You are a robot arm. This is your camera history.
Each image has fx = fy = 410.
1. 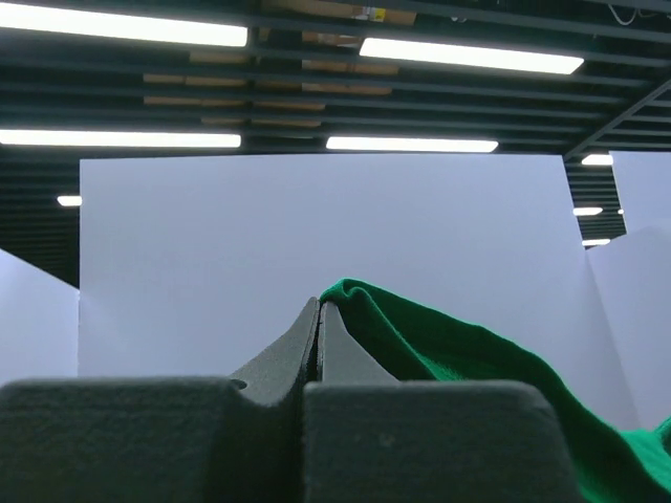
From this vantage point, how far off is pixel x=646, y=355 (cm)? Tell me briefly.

93.9 centimeters.

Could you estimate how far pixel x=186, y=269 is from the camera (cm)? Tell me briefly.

Around 83.7 centimeters.

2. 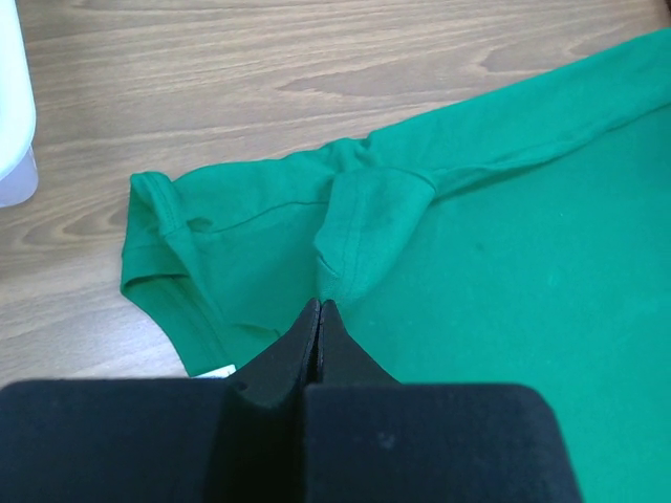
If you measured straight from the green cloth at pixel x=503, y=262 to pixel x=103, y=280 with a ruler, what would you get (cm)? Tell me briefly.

roughly 29.3 centimeters

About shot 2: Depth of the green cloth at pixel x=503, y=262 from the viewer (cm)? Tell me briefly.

Roughly 33.0 centimeters.

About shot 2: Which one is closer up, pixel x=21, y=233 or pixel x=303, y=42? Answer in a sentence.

Pixel x=21, y=233 is closest.

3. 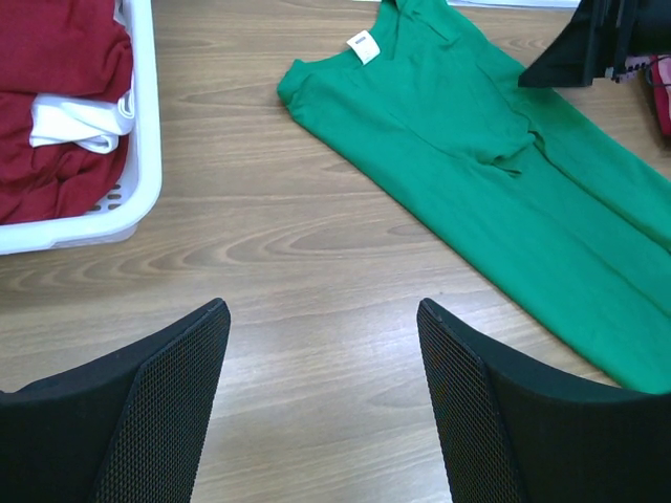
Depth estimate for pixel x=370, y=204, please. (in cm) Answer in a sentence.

Its depth is about 40.3 centimeters.

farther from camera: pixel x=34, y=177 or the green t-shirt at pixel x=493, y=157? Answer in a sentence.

I think the green t-shirt at pixel x=493, y=157.

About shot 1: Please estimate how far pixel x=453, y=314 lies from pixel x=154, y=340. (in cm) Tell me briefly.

Close to 63.4 centimeters.

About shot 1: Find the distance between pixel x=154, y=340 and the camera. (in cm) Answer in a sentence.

The camera is 78.8 centimeters from pixel x=154, y=340.

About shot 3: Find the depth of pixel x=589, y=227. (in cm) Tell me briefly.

Around 44.4 centimeters.

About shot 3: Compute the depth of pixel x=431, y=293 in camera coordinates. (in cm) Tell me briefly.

Somewhere near 38.3 centimeters.

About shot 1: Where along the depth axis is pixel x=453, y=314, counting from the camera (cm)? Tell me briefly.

Depth: 93.4 centimeters.

